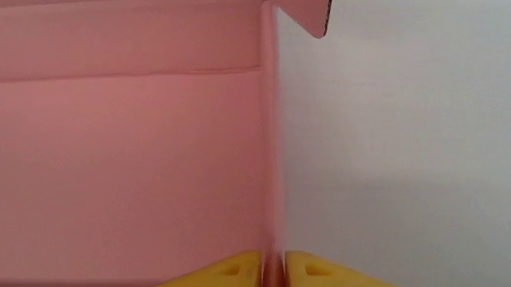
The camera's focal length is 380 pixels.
What's the approach distance from the fingertips to the pink box @ <120, 151>? Roughly is fine.
Roughly 6 cm.
What side-to-side motion aligns the claw with the pink box @ <120, 151>? Roughly is fine.
Left by 6 cm.
